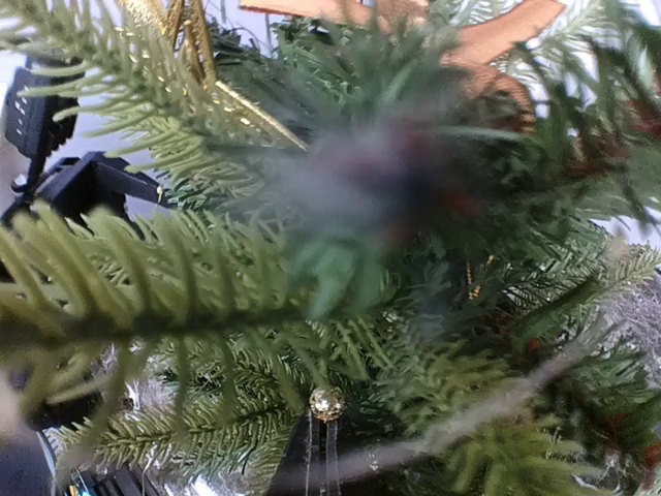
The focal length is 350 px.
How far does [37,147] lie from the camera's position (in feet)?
0.372

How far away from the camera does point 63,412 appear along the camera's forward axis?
295 mm

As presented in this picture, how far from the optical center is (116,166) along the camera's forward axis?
0.181 metres

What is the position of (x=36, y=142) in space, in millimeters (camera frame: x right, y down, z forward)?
(-120, -45, 111)

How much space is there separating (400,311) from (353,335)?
0.015 meters

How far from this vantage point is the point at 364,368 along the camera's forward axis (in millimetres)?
99

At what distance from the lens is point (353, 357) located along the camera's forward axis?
98 millimetres

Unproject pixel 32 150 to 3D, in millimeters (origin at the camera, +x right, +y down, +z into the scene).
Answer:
(-124, -42, 112)

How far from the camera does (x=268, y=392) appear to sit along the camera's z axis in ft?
0.322

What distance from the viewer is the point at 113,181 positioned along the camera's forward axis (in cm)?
18.1

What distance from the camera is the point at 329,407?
0.295ft

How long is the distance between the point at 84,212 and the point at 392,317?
7.17 inches

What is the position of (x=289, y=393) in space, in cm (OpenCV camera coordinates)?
(-0.9, 4.3, 9.9)

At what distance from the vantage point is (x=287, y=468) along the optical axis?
64mm
